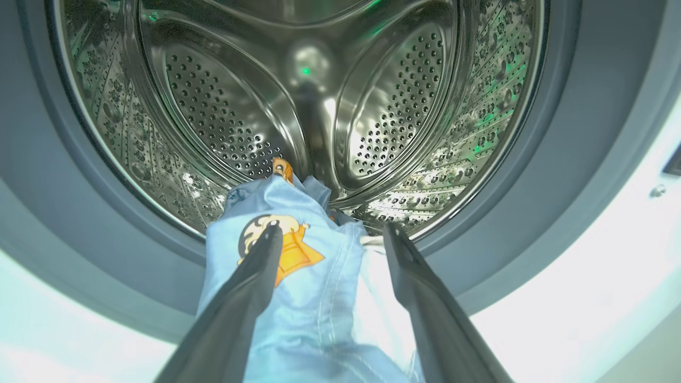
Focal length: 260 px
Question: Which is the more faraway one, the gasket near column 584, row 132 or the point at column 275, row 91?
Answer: It's the point at column 275, row 91.

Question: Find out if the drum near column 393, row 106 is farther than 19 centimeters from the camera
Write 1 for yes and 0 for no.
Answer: 1

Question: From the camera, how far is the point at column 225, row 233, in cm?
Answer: Maybe 16.7 centimeters.

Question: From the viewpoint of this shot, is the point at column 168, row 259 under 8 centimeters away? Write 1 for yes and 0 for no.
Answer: 0

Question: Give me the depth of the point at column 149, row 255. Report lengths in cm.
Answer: The point at column 149, row 255 sits about 15.9 centimeters away.

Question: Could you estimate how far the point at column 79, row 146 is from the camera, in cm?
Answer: About 14.5 centimeters from the camera.

